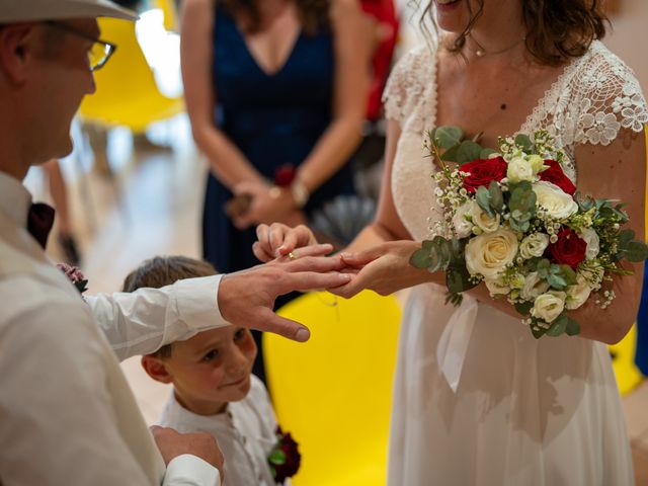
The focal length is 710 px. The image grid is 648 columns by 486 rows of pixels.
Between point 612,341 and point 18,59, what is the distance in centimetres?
105

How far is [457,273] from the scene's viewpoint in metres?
1.20

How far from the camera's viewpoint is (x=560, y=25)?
131 centimetres

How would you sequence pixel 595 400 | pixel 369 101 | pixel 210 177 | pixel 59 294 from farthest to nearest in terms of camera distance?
pixel 369 101 → pixel 210 177 → pixel 595 400 → pixel 59 294

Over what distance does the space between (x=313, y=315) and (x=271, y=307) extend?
61 cm

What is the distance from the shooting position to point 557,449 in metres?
1.41

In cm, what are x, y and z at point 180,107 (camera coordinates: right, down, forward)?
(-93, -87, 462)

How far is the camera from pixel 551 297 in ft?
3.67

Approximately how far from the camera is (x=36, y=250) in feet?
2.81

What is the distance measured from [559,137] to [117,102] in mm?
3292

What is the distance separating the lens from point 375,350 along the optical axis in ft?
6.44

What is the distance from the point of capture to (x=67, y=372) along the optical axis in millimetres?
776

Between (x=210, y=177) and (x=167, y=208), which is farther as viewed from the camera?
(x=167, y=208)

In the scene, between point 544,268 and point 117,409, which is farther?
point 544,268

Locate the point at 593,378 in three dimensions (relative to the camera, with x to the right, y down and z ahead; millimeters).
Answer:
(540, 271, 1431)

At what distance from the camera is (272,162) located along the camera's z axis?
2609mm

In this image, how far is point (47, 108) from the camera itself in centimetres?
90

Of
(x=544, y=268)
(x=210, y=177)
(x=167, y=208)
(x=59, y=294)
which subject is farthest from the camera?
(x=167, y=208)

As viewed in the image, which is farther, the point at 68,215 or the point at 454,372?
the point at 68,215

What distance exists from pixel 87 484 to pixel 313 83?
1.90 meters

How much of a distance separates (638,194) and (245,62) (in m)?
1.54

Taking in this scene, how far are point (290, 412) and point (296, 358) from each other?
5.4 inches

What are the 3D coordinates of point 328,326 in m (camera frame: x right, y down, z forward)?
(0.01, 0.22, 1.89)
